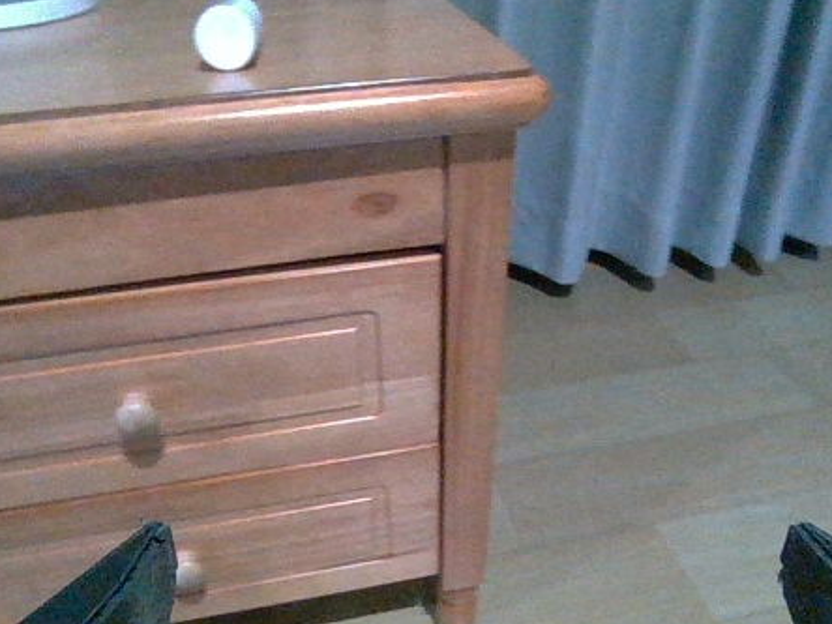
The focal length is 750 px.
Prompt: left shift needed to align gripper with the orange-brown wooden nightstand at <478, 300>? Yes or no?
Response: no

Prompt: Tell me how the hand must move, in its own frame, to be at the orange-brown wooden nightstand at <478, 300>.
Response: 3.1 cm to the right, then 11.3 cm down, then 33.9 cm forward

